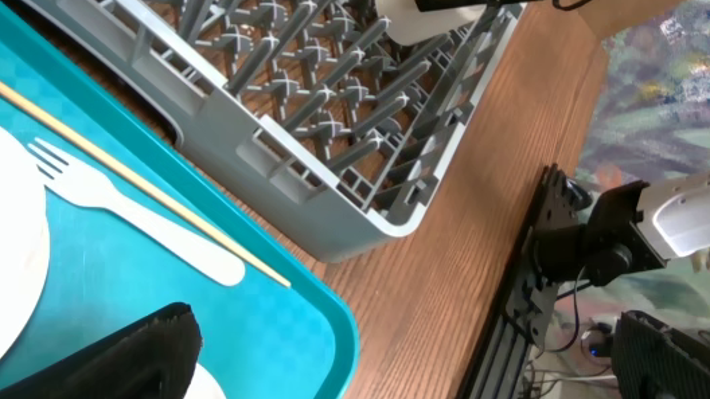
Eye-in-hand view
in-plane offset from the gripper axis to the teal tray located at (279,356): Left 0.099m / down 0.204m.
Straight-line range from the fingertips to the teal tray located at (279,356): 0.282m.
